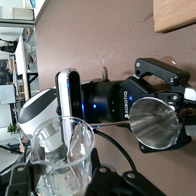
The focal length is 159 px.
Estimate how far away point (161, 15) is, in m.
0.23
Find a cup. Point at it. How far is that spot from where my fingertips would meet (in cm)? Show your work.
Where the fingertips would meet: pixel (67, 156), depth: about 16.4 cm
Cup: pixel (155, 122), depth: about 17.9 cm
Forward = object depth - fingertip depth = 17.9 - 16.4 = 1.5 cm
Right of the fingertips: about 10.0 cm
Down from the fingertips: about -3.2 cm
Straight-line distance = sqrt(forward^2 + right^2 + down^2) = sqrt(1.5^2 + 10.0^2 + (-3.2)^2) = 10.6 cm
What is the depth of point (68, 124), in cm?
16.1
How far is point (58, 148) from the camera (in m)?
0.16
